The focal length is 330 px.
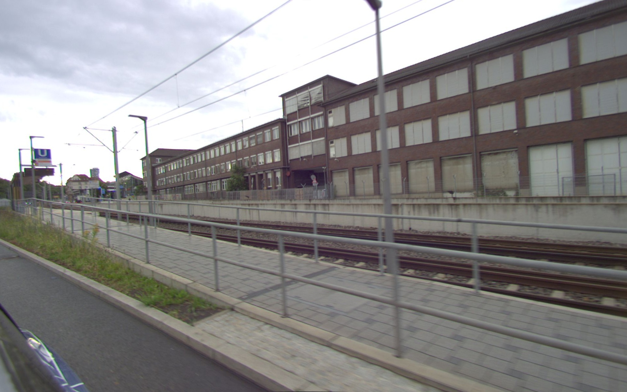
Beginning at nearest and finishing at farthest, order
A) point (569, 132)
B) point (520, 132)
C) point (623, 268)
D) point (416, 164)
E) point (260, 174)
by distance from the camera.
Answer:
1. point (623, 268)
2. point (569, 132)
3. point (520, 132)
4. point (416, 164)
5. point (260, 174)

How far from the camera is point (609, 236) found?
30.4 feet

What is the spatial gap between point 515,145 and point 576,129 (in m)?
4.55

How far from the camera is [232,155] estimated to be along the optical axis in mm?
68864

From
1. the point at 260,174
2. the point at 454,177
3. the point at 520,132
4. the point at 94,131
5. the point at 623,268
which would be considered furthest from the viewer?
the point at 260,174

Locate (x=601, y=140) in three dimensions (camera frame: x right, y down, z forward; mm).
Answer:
(24061, -4356, 26795)

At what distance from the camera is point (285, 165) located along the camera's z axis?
183 feet

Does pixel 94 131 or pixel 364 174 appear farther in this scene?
pixel 364 174

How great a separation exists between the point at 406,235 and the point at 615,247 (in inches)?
216

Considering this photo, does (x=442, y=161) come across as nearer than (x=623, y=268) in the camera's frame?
No

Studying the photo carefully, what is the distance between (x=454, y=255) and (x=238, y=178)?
58452 mm

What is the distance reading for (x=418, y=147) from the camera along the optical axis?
37.6 m

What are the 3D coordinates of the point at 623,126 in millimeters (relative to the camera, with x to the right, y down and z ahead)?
(24721, -5181, 25568)

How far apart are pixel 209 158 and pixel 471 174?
6069cm

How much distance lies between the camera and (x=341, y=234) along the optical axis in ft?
45.1

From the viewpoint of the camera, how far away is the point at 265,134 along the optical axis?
59449mm

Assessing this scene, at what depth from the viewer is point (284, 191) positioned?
50166 millimetres

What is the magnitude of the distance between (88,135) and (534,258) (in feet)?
95.5

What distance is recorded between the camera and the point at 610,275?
20.9 feet

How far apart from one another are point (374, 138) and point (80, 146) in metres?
31.1

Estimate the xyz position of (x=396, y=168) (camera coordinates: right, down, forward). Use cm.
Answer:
(1085, -319, 4003)

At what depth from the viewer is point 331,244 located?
11.2 meters

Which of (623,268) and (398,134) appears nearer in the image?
(623,268)
